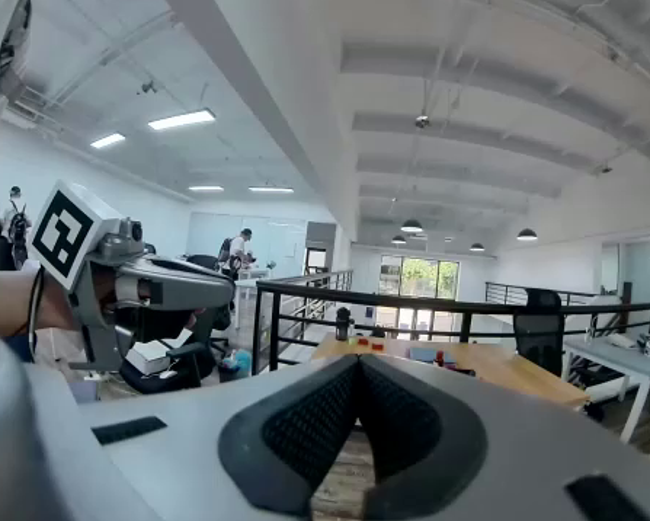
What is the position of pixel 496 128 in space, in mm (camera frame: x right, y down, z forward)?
(2933, -2307, 2744)

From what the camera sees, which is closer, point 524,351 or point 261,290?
point 524,351

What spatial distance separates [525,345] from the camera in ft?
3.404

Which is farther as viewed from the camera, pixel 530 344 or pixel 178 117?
pixel 178 117

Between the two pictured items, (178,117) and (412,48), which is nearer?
(412,48)

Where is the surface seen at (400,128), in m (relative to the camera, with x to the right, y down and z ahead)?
(1.284, -2.331, 3.338)

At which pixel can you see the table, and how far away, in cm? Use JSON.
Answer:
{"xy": [498, 363], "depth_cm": 90.8}

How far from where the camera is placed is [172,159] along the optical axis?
548.4cm

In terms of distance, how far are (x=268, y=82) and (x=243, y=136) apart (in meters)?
3.593

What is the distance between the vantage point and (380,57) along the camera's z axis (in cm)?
200.8

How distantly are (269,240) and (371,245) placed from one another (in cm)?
301.2

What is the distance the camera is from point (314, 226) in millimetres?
6068

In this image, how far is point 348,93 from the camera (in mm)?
2877

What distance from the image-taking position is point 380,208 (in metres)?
6.457

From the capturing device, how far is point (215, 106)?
10.153ft

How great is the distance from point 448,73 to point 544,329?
9.417 ft

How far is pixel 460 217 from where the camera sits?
5.990 meters

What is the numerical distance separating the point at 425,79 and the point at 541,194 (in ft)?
15.277
